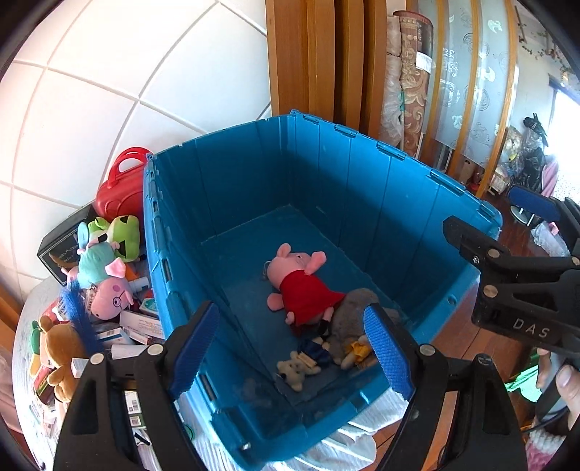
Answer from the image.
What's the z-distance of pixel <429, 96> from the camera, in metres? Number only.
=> 0.821
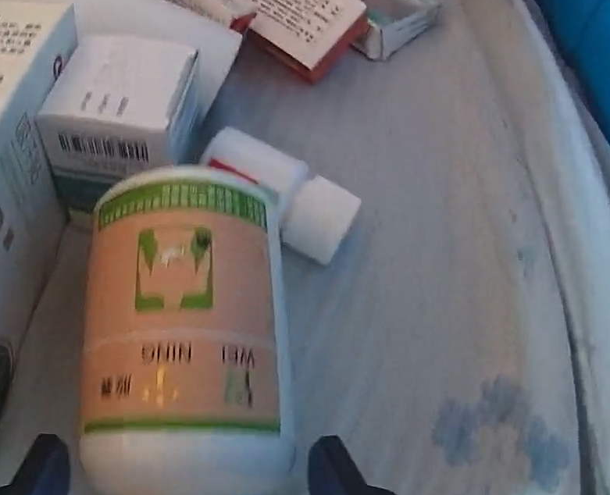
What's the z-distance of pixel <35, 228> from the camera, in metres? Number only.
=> 0.120
